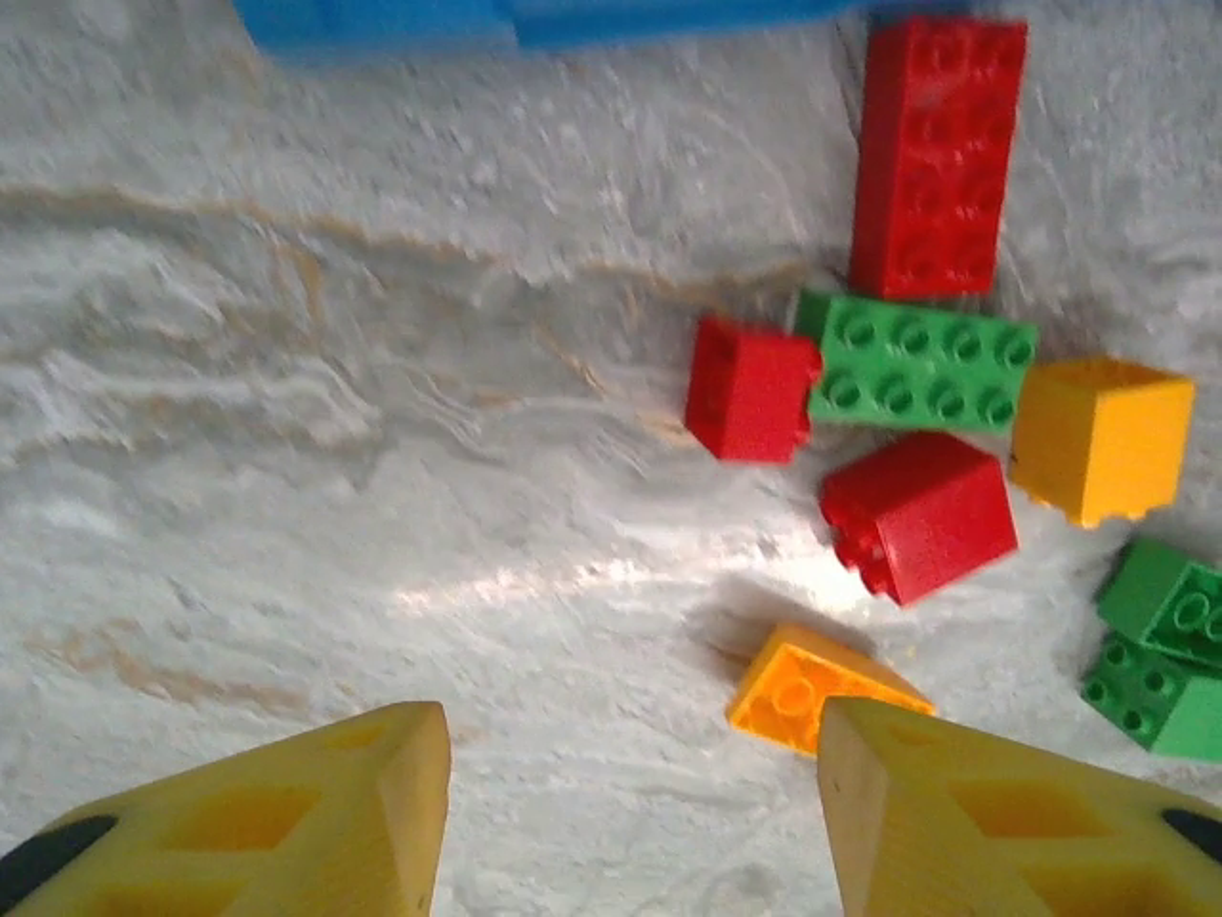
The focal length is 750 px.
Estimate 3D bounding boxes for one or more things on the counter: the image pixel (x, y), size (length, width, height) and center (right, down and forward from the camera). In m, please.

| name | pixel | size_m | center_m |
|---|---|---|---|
| red toy brick | [942, 94] | [0.063, 0.034, 0.021] | [0.081, -0.075, 0.190] |
| red toy brick | [747, 390] | [0.031, 0.024, 0.031] | [0.034, -0.019, 0.194] |
| red toy brick | [915, 516] | [0.045, 0.033, 0.031] | [0.086, 0.015, 0.217] |

